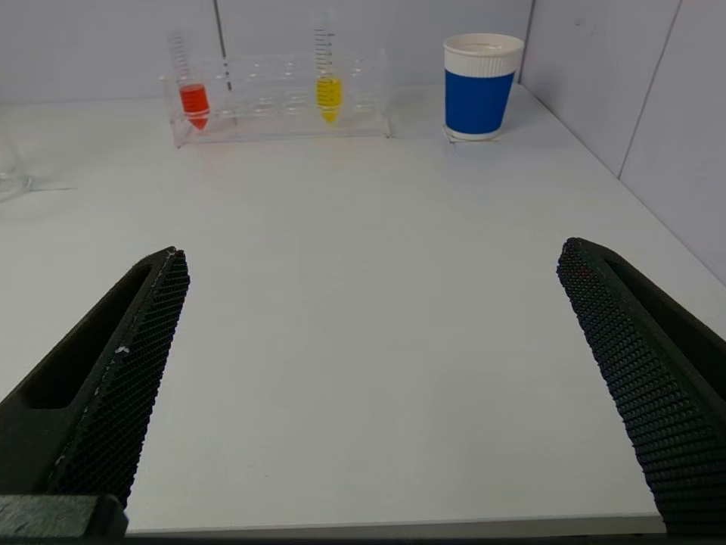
[request] How far away does the red tube seen at x=193, y=98 sit from the point where this was shot? I need it in m. No need to be exact.
[reply] 0.51 metres
[request] Can you tell how much farther the camera is from point x=705, y=86 than from point x=469, y=419? I need it in m. No need to be exact.
[reply] 0.10 metres
[request] camera to the yellow tube seen at x=328, y=91 distance pls
I need it in m. No need to be exact.
[reply] 0.52 metres
[request] Tell me how far it is between the yellow tube seen at x=328, y=91 and the red tube seen at x=193, y=98. I need it in m. No need to be exact.
[reply] 0.14 metres
[request] Estimate depth: the white table seen at x=332, y=302. I need it in m. No need to be exact.
[reply] 0.32 metres
[request] Tell me how much more distant point x=29, y=27 is than point x=102, y=387. I need it in m. No need to be exact.
[reply] 0.53 metres
[request] which of point x=28, y=333 and point x=348, y=38 does the camera see from farther away
[reply] point x=348, y=38
